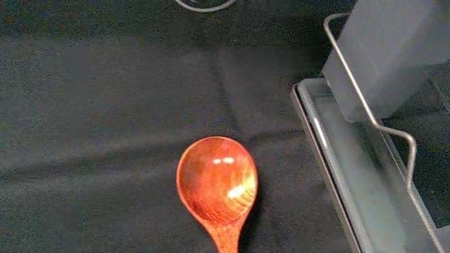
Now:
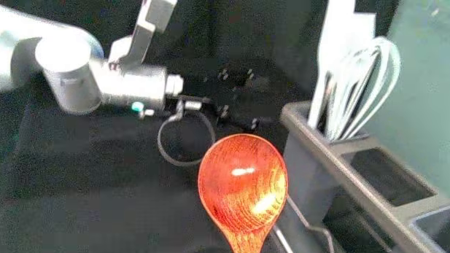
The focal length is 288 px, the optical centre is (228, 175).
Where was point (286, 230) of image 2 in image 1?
[330, 126]
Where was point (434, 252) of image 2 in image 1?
out of view
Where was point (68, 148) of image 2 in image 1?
out of view
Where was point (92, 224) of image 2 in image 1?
[69, 86]
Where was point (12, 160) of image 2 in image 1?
out of view
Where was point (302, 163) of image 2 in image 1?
[395, 15]
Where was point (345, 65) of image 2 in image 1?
out of view
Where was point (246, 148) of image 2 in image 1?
moved
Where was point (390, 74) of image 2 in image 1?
out of view
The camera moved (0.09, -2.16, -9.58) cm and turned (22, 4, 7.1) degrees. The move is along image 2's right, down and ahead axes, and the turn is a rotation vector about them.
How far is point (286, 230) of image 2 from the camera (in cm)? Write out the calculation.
Match in image 1: (330, 126)
Lens distortion: small
Without the rotation = (330, 126) rotated by (-22, -4, -7.1) degrees = (308, 227)
Parallax in x = 308 − 286 = 22 px
Pixels from centre = 308 − 228 = 80 px
Depth = (focal length × move right − pixels from centre × move ahead) / parallax = (288 × 0.09 − 80 × (-9.58)) / 22 = (25.92 − (-766.4)) / 22 = 792.32 / 22 = 36.0 cm
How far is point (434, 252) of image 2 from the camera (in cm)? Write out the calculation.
Match in image 1: out of view, so can't triangulate
Estimated depth ≈ 17.2 cm
